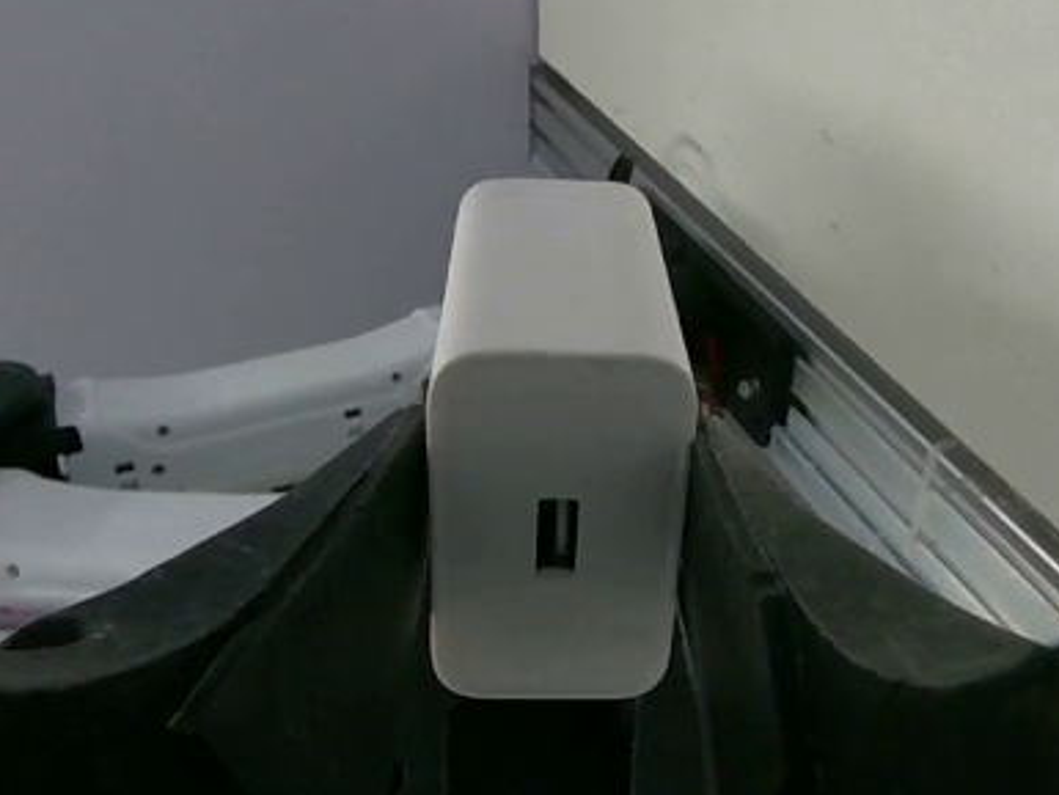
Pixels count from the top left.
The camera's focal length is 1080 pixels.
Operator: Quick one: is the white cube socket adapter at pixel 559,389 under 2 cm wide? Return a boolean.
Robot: false
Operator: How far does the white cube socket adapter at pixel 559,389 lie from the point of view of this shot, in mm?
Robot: 125 mm or so.
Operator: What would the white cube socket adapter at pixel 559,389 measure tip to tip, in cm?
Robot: It's about 7 cm long.
